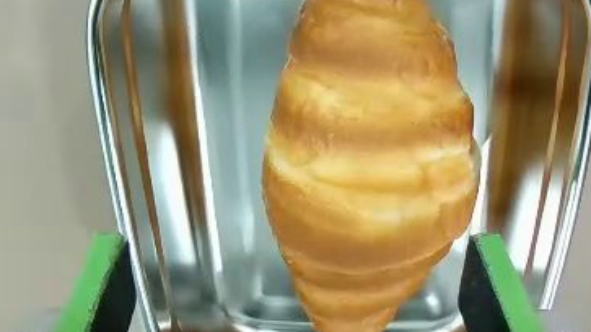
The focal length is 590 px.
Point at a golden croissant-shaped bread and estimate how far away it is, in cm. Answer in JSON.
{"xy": [372, 160], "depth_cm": 15.8}
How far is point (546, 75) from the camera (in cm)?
16.4
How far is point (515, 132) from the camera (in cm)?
18.8
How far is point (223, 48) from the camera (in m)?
0.195
